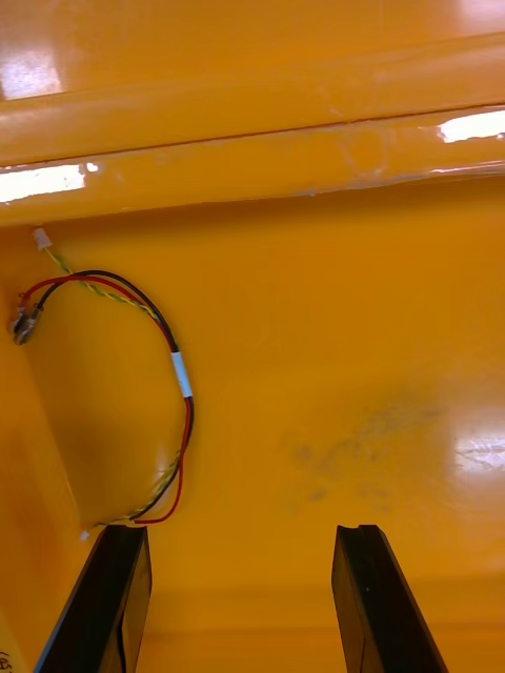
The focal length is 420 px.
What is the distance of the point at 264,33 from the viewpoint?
0.151m

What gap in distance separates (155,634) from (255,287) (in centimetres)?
24.4

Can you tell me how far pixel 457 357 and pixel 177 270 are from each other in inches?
5.36

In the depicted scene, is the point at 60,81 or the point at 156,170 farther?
the point at 60,81

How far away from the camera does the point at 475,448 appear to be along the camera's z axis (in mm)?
212

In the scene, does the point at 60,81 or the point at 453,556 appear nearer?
the point at 60,81

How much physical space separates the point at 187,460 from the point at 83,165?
158 millimetres

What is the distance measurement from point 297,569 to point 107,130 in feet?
0.812

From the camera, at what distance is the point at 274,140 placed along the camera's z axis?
10.6cm

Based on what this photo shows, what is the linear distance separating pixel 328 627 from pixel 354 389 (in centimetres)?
17.3

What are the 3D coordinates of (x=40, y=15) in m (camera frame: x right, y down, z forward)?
(-0.075, -0.119, 0.152)

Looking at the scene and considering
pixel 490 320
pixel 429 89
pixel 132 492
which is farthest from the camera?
pixel 132 492

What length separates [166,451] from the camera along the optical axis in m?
0.220

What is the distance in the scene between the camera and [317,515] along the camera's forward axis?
0.758 feet

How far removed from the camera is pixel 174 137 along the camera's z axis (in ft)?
0.350

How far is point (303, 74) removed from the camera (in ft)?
0.330

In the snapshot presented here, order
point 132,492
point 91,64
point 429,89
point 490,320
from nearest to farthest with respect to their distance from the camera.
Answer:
point 429,89
point 91,64
point 490,320
point 132,492

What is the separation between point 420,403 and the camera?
0.204 m

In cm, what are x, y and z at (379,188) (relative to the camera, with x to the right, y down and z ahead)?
(5.6, -6.0, 16.9)

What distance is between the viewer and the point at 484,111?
3.99 inches

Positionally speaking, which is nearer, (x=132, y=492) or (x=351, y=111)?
(x=351, y=111)

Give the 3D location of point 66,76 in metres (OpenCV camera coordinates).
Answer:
(-0.068, -0.101, 0.159)

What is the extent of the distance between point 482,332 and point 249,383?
11.1 centimetres
